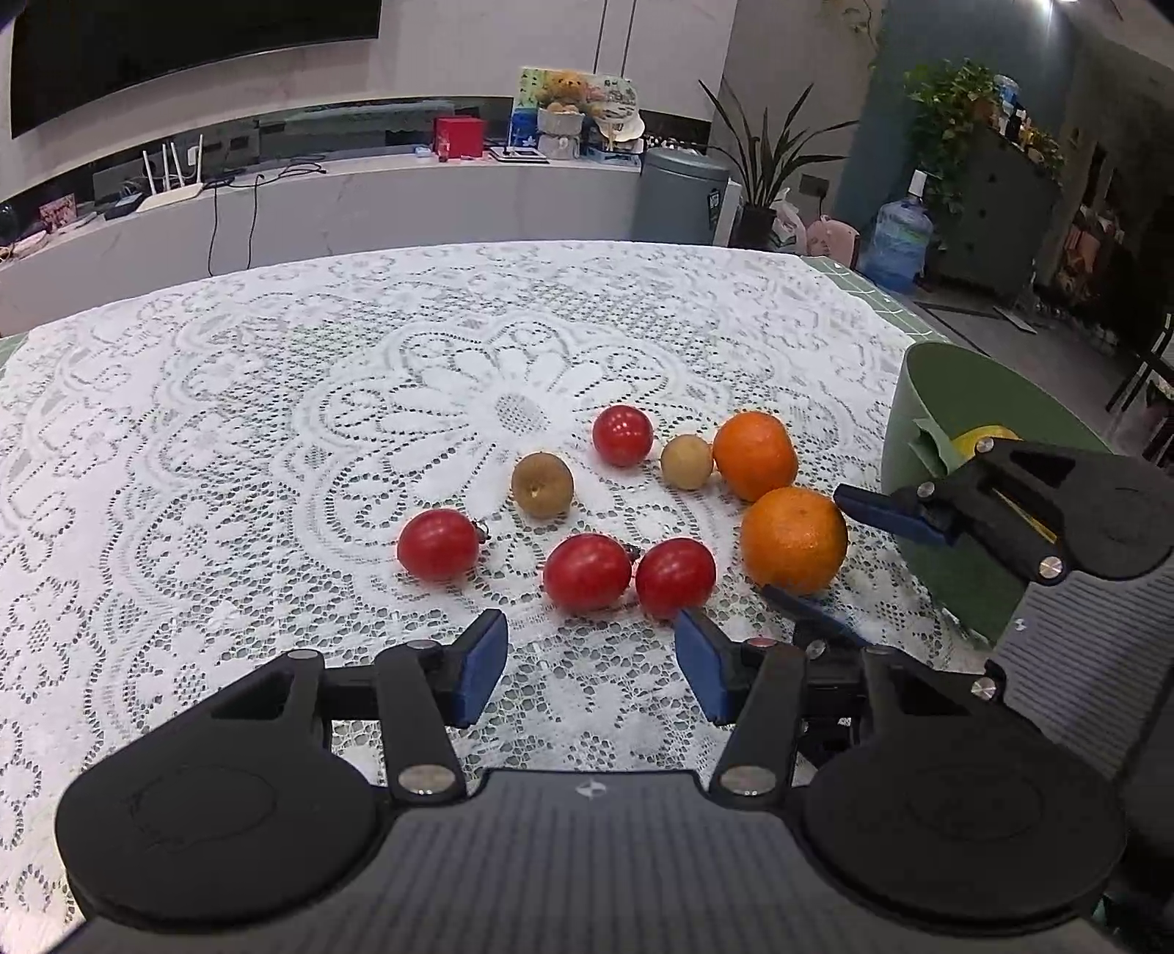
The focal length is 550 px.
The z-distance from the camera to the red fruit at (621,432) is 257 millimetres.
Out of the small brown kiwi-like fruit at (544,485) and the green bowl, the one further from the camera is the green bowl.
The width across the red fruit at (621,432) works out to 29 millimetres.
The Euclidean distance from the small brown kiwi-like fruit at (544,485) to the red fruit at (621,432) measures 52 millimetres.
